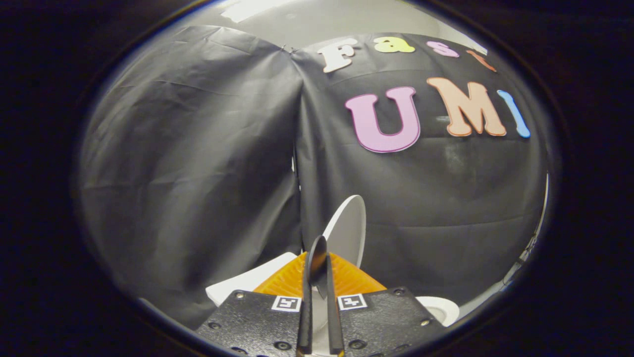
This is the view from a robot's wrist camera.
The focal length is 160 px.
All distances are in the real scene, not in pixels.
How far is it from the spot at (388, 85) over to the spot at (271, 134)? About 55.0 centimeters.
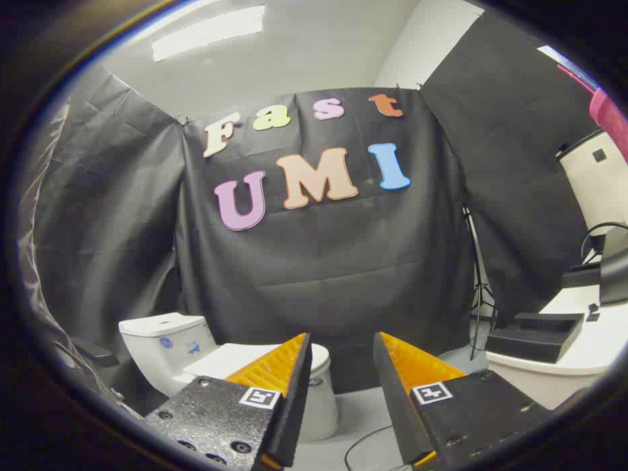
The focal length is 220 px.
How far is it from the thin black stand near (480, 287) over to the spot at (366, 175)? About 102.1 centimeters.
